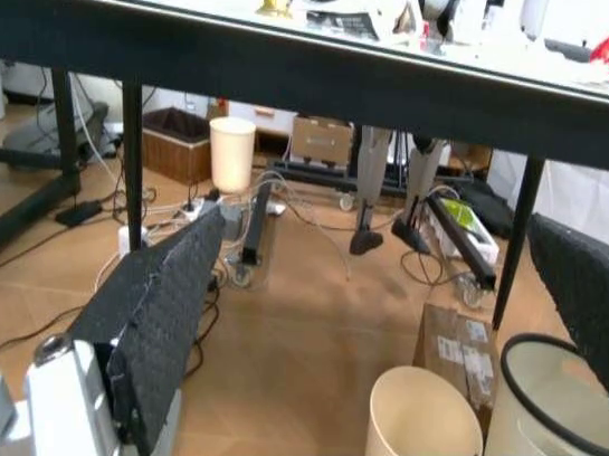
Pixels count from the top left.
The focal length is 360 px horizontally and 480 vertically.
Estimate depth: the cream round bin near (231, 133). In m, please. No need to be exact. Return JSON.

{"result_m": 1.9}

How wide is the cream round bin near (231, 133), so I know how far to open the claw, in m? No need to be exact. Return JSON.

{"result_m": 0.2}

